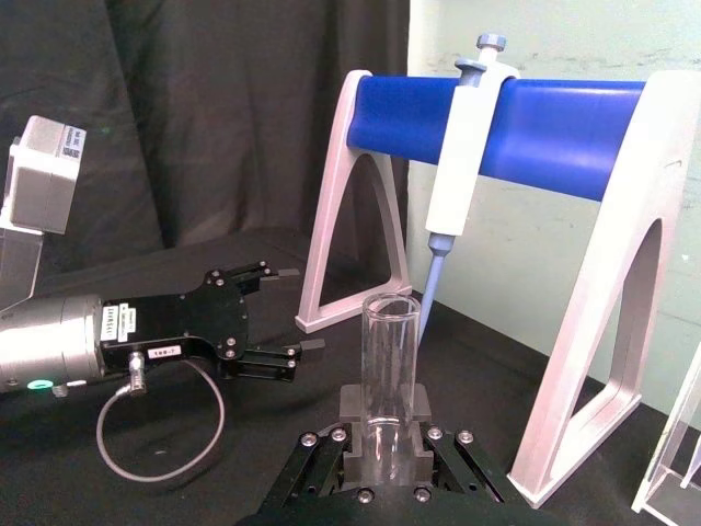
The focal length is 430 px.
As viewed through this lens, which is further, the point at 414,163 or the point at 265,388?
the point at 414,163

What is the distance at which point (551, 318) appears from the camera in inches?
30.52

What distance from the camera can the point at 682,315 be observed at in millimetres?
611

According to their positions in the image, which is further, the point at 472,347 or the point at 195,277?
the point at 195,277

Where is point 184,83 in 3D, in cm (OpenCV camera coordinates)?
(-24.9, -27.0, 64.3)

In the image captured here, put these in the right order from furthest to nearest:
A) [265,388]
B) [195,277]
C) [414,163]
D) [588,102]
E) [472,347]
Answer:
1. [414,163]
2. [195,277]
3. [472,347]
4. [265,388]
5. [588,102]

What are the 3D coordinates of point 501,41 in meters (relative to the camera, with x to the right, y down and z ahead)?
(0.100, -0.148, 0.285)

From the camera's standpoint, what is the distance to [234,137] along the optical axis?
2.351 feet

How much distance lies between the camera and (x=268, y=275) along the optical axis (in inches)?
14.39

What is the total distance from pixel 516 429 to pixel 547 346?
0.483 meters

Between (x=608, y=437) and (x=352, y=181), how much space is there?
642mm

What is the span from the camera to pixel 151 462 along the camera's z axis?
330mm

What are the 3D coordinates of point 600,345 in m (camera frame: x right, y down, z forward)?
(0.421, 0.138, 0.720)

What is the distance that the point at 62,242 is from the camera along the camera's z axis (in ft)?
2.015

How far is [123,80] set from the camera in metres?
0.584

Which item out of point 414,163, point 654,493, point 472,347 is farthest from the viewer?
point 414,163

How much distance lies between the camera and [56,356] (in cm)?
26.4

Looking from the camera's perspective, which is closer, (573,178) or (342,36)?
(573,178)

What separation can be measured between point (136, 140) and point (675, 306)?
81.3 cm

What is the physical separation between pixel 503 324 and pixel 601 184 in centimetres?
65.1

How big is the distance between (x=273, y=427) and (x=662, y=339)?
60.1cm

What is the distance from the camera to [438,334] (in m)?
0.497

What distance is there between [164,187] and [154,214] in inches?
1.75
